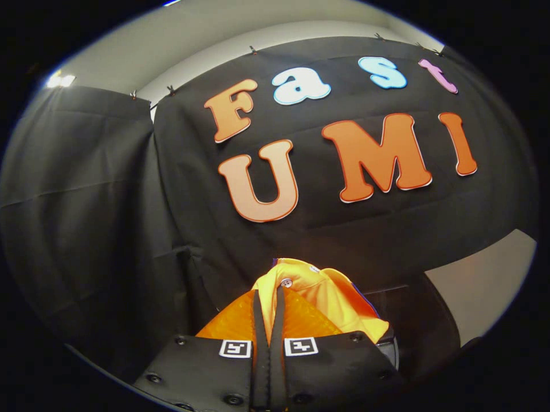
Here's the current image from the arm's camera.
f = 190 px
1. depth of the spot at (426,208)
51.0 centimeters.
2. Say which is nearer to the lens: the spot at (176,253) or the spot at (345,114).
The spot at (345,114).
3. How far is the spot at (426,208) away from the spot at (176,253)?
101.0 centimeters.
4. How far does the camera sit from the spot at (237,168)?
73.2 centimeters.
